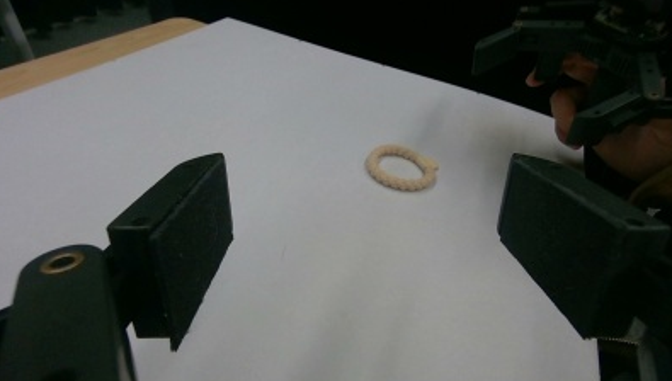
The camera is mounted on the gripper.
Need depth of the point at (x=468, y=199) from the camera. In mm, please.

The point at (x=468, y=199) sits about 302 millimeters away.

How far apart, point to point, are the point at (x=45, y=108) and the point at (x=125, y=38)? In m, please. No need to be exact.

Best guess: 0.22 meters.

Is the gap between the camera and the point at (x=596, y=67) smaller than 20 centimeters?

No.

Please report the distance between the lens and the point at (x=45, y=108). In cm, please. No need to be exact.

Looks like 34 centimeters.

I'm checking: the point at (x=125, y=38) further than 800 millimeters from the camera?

No.

